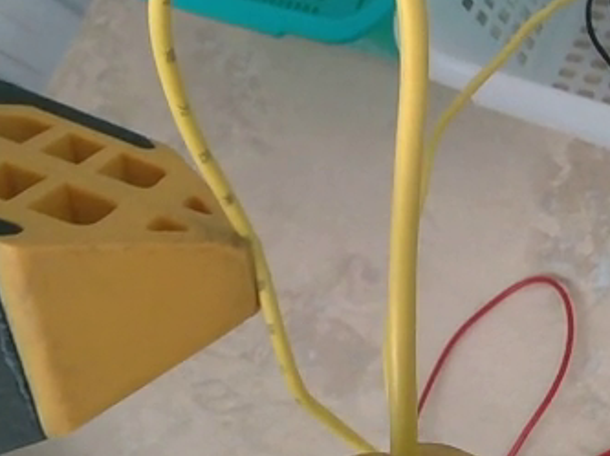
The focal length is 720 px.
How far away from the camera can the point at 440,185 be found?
1.417 feet

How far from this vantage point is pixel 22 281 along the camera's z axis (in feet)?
0.353

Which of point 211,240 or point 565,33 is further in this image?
point 565,33

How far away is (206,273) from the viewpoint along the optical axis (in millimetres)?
121

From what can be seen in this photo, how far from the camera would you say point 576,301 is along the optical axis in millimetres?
365

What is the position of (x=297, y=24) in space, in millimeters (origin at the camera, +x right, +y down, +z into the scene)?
(-3, -108, 386)

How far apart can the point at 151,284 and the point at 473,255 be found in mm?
313

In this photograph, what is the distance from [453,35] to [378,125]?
120mm

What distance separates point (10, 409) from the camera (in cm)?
11.9

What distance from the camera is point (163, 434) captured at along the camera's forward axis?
49.6cm

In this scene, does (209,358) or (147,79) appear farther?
(147,79)

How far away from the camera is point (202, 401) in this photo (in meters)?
0.486

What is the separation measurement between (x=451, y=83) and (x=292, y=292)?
0.195m

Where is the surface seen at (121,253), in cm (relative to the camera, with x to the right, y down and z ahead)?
(-2.7, 0.4, 11.3)

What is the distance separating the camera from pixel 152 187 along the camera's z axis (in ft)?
0.441

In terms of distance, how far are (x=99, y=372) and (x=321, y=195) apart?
36.8 cm

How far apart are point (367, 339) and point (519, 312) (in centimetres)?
9.5

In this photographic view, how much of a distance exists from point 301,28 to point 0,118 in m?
0.262

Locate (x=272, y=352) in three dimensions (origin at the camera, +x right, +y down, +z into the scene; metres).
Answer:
(-0.020, 0.079, 0.465)

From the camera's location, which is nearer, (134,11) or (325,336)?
(325,336)

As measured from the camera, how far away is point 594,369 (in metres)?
0.350

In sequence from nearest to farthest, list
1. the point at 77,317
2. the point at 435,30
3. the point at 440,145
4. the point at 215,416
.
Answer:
the point at 77,317, the point at 435,30, the point at 440,145, the point at 215,416

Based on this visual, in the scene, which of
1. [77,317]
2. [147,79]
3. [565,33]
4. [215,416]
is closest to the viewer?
[77,317]
